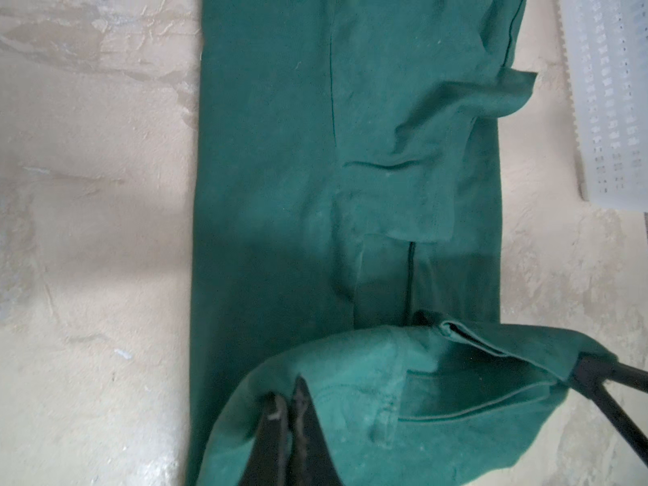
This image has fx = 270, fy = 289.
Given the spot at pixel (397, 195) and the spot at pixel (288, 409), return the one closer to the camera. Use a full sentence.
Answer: The nearer to the camera, of the spot at pixel (397, 195) and the spot at pixel (288, 409), is the spot at pixel (288, 409).
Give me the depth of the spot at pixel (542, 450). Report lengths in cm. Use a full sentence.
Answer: Relative to the camera, the spot at pixel (542, 450) sits at a depth of 32 cm.
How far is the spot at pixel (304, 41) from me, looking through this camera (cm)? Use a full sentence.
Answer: The z-distance from the camera to the spot at pixel (304, 41) is 18 cm.
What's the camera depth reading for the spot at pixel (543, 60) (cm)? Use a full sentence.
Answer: The depth at the spot at pixel (543, 60) is 34 cm.
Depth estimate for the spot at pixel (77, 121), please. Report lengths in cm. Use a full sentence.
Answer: The range from the camera to the spot at pixel (77, 121) is 13 cm.
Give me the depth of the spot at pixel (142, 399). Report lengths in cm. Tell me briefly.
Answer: The spot at pixel (142, 399) sits 14 cm from the camera.
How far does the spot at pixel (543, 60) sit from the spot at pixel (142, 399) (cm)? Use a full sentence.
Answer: The real-world distance between the spot at pixel (142, 399) and the spot at pixel (543, 60) is approximately 49 cm.
